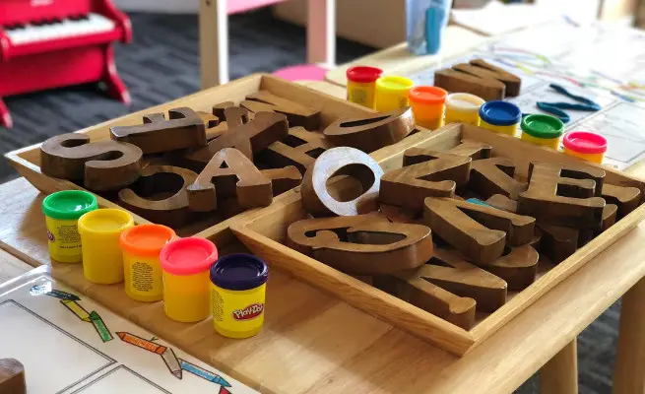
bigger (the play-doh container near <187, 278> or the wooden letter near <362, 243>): the wooden letter
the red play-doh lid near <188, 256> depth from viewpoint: 130 centimeters
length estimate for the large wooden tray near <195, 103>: 48 centimeters
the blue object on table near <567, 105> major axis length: 9 centimeters
